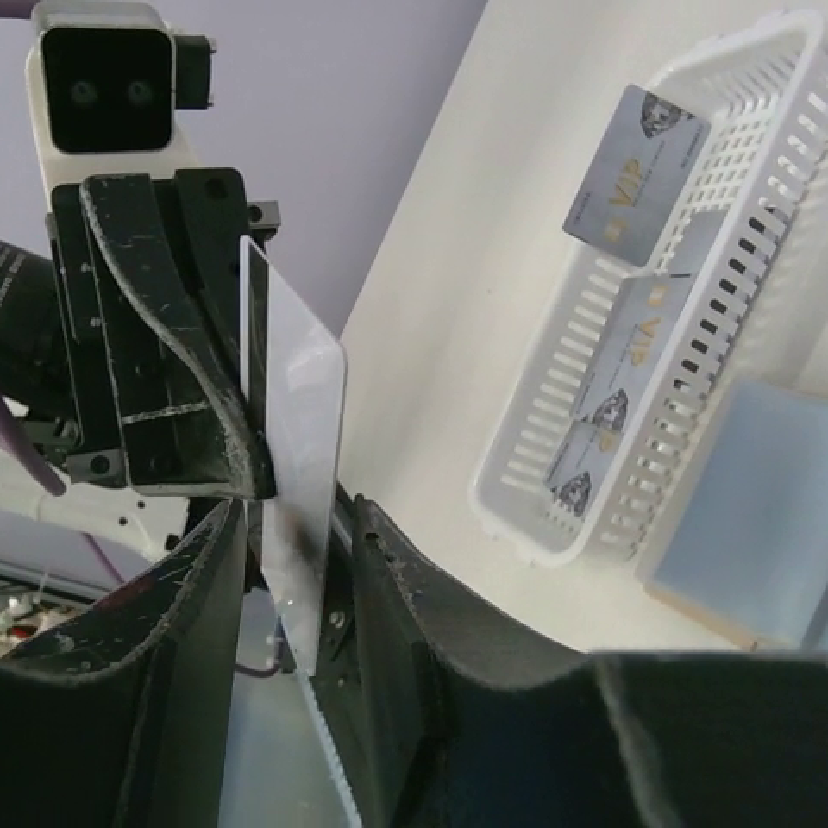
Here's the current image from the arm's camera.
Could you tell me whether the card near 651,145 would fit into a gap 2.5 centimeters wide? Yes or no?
no
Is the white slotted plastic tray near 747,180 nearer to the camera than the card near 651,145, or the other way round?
the white slotted plastic tray
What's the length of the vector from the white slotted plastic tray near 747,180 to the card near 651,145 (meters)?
0.091 meters
